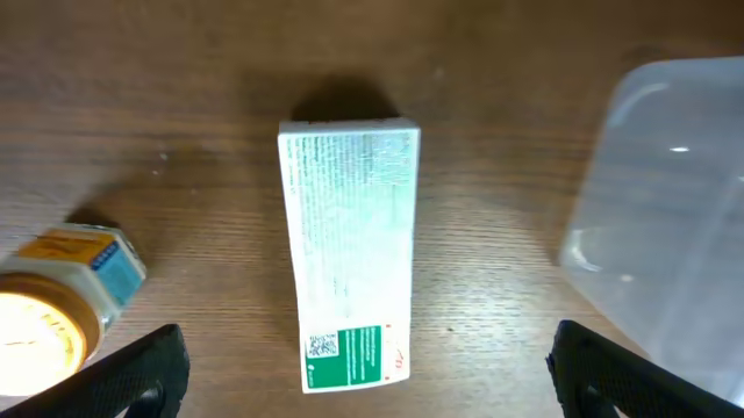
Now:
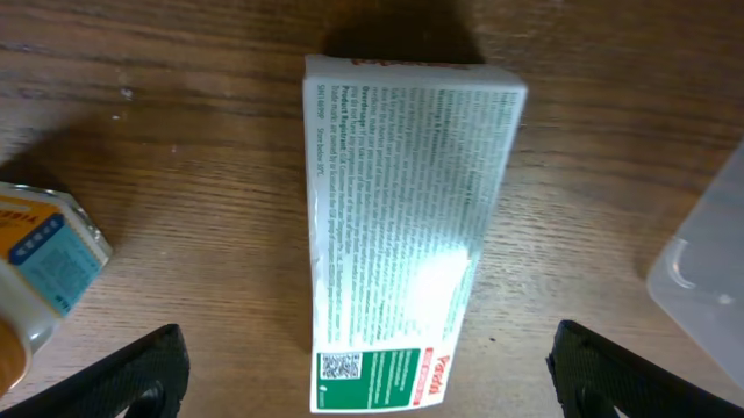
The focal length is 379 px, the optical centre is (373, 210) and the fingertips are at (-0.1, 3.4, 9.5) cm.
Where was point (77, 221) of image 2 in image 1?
[125, 247]
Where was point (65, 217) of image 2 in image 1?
[119, 243]
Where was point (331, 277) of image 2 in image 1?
[307, 268]
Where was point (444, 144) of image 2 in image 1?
[371, 168]
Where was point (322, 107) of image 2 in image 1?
[290, 151]
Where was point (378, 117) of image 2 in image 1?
[326, 155]
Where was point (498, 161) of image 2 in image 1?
[409, 177]
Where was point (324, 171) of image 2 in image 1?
[295, 191]
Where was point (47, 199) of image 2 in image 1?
[106, 232]
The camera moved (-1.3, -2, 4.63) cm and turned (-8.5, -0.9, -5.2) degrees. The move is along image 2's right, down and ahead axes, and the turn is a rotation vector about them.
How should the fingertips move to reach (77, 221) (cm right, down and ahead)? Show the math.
Match in image 1: (125, 247)
Lens distortion: small
Corrected for the turn = (125, 247) rotated by (8.5, 0.9, 5.2) degrees = (133, 168)
Shift in x = 133 - 77 = 56 px
Pixels from centre = 133 - 373 = -240 px
Depth = (focal length * move right - pixels from centre * move ahead) / shift = (379 * (-1.3) - (-240) * 4.63) / 56 = (-492.7 - (-1111.2)) / 56 = 618.5 / 56 = 11.0 cm
Right of the camera = (x - centre x) * depth / focal length = (77 - 373) * 11.0 / 379 = -8.6 cm
Down from the camera = (y - centre y) * depth / focal length = (221 - 210) * 11.0 / 379 = 0.3 cm
Offset = (right, down, depth) - fingertips = (-8.6, 0.3, 11.0) - (-0.1, 3.4, 9.5) = (-8.5, -3.1, 1.5) cm
Between the fingers? no
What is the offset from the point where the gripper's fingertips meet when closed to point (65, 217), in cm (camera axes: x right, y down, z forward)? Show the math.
Match in image 1: (119, 243)
Lens distortion: small
Corrected for the turn = (119, 243) rotated by (8.5, 0.9, 5.2) degrees = (128, 164)
Shift in x = 128 - 65 = 63 px
Pixels from centre = 128 - 373 = -245 px
Depth = (focal length * move right - pixels from centre * move ahead) / shift = (379 * (-1.3) - (-245) * 4.63) / 63 = (-492.7 - (-1134.35)) / 63 = 641.65 / 63 = 10.2 cm
Right of the camera = (x - centre x) * depth / focal length = (65 - 373) * 10.2 / 379 = -8.3 cm
Down from the camera = (y - centre y) * depth / focal length = (217 - 210) * 10.2 / 379 = 0.2 cm
Offset = (right, down, depth) - fingertips = (-8.3, 0.2, 10.2) - (-0.1, 3.4, 9.5) = (-8.2, -3.2, 0.7) cm
Between the fingers? no
